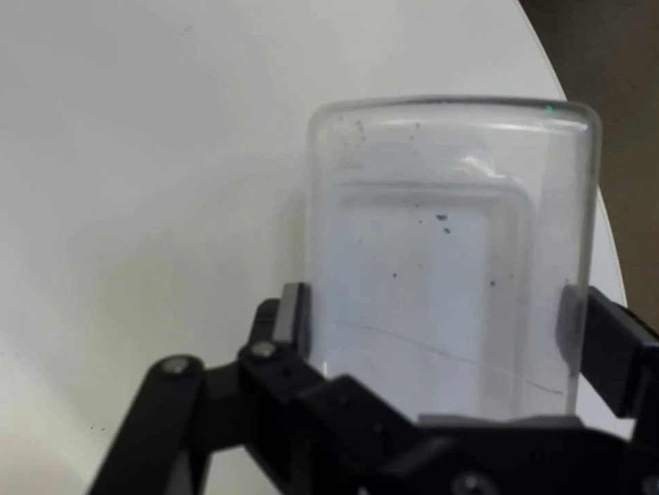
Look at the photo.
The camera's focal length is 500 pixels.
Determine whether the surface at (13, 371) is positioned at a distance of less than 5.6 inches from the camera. nope
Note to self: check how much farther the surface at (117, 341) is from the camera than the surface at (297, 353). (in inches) In this image, the surface at (117, 341) is behind the surface at (297, 353) by roughly 5.9 inches.
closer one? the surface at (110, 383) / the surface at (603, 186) Weighing the surface at (110, 383) against the surface at (603, 186) for camera distance, the nearer is the surface at (110, 383).
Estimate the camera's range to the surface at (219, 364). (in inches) The estimated depth of the surface at (219, 364) from the camera is 10.5 inches.
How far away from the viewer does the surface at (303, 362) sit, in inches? Along the camera's viewing axis, the surface at (303, 362) is 4.5 inches out.
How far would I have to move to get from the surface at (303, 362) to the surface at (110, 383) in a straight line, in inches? The estimated distance from the surface at (110, 383) to the surface at (303, 362) is 7.9 inches.
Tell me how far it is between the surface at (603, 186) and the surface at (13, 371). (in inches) Measured point to point, the surface at (603, 186) and the surface at (13, 371) are 42.0 inches apart.
